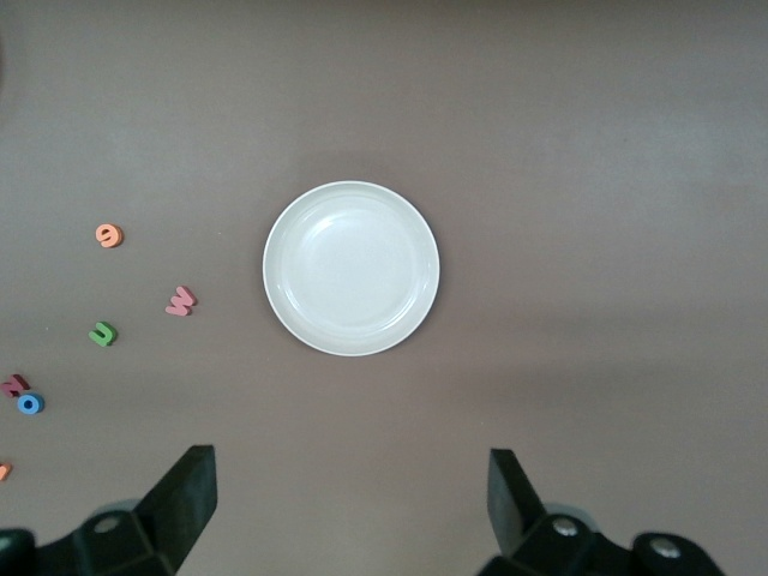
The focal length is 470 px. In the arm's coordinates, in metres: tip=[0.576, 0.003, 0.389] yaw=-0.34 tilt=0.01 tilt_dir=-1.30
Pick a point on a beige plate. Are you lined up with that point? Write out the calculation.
Beige plate: at (351, 269)
Where the gripper would land: (372, 300)
Error right in the image ≈ -0.024 m
Error up in the image ≈ 0.036 m
Image right, in the arm's axes = (cos(yaw), sin(yaw)) = (cos(-0.34), sin(-0.34)) = (0.943, -0.333)
Image up, in the arm's axes = (-sin(yaw), cos(yaw)) = (0.333, 0.943)
Move = error right × image right + error up × image up = -0.024 × (0.943, -0.333) + 0.036 × (0.333, 0.943) = (-0.011, 0.042) m
Goal = tip + move = (0.576, 0.003) + (-0.011, 0.042) = (0.565, 0.045) m
Distance to move = √((-0.011)² + 0.042²) = 0.043 m
Lined up (within 0.02 m)? 0.043 ≥ 0.02, so no
